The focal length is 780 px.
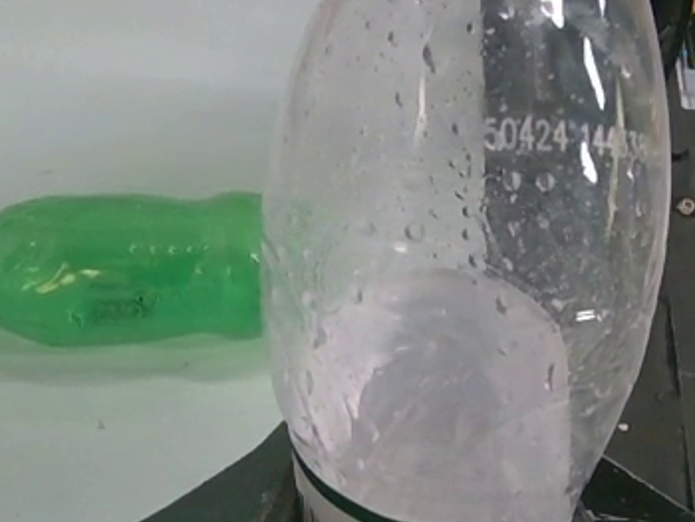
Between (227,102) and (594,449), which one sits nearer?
(594,449)

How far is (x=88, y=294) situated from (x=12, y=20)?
18.3cm

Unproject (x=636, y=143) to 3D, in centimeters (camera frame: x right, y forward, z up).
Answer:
(3.2, 8.5, 1.3)

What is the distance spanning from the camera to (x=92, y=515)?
31.0 centimetres

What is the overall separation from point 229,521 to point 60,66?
36.8 cm

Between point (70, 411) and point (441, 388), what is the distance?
0.28 meters

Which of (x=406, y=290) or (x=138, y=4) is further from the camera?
(x=138, y=4)

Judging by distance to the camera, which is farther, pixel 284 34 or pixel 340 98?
pixel 284 34

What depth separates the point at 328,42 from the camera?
8.3 cm

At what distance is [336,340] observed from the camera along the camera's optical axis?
8.0 cm

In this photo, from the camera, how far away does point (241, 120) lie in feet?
1.32

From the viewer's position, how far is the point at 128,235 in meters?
0.32

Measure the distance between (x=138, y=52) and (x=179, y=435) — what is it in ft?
0.66

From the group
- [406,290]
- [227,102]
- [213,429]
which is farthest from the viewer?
[227,102]

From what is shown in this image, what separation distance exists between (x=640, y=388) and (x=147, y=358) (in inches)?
8.76

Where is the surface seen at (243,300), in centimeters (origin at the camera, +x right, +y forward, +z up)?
(-4.0, 31.4, -1.6)

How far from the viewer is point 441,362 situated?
7.7 cm

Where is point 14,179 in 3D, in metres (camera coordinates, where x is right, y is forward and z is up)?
(-0.150, 0.375, 0.036)

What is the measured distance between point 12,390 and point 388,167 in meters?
0.29

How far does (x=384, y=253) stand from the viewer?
7.9 cm

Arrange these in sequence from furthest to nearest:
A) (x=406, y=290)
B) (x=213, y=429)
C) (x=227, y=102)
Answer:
(x=227, y=102) → (x=213, y=429) → (x=406, y=290)

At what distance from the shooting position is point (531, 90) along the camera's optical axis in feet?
0.26

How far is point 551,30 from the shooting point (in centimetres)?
7.9
